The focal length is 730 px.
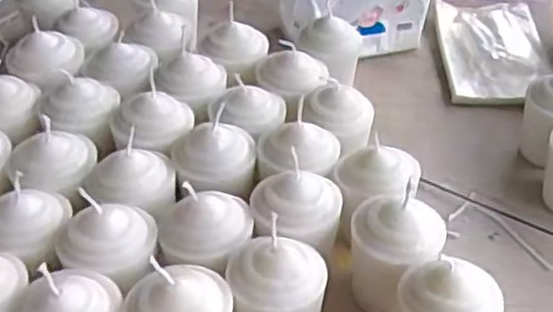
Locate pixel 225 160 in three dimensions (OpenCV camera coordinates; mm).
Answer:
(-33, 3, 489)

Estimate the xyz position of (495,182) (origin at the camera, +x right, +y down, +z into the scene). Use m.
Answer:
(0.174, 0.021, 0.562)

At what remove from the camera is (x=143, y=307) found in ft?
1.28

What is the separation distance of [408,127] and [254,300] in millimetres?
277

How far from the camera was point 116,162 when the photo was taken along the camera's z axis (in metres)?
0.48

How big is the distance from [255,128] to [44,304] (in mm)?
204

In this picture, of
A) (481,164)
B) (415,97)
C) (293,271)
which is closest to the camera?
(293,271)

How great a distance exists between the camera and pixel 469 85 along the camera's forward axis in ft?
2.13

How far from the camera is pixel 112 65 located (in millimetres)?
582

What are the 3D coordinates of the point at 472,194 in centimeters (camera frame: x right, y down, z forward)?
(15.1, 3.0, 55.0)

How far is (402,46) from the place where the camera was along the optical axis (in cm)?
70.3

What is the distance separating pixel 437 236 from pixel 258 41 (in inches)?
10.01

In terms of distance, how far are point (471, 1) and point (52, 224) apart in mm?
505

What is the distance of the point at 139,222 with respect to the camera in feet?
1.46

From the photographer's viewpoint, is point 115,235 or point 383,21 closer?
point 115,235

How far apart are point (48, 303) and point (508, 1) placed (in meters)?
0.56

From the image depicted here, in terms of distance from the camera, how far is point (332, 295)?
0.47 m

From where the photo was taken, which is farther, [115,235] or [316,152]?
[316,152]

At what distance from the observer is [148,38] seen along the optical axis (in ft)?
2.04

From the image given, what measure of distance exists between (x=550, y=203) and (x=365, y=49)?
9.64 inches

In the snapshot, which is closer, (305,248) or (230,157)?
(305,248)

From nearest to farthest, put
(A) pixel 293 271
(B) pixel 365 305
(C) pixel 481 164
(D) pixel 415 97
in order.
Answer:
(A) pixel 293 271 → (B) pixel 365 305 → (C) pixel 481 164 → (D) pixel 415 97

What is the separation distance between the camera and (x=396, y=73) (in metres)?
0.68
